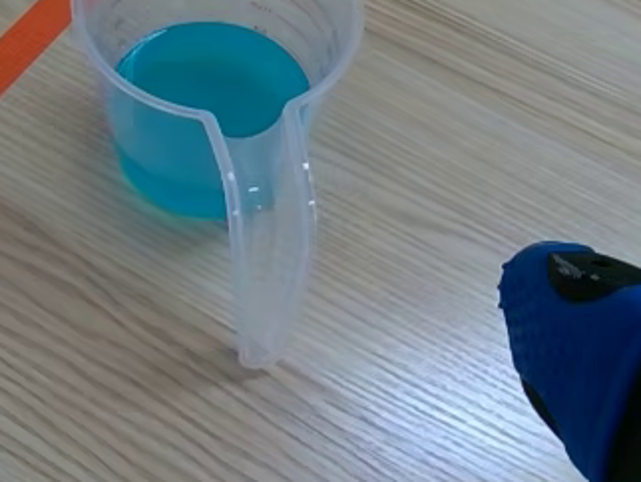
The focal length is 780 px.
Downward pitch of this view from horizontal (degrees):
61 degrees
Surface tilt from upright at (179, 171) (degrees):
6 degrees
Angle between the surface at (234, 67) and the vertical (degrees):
58 degrees
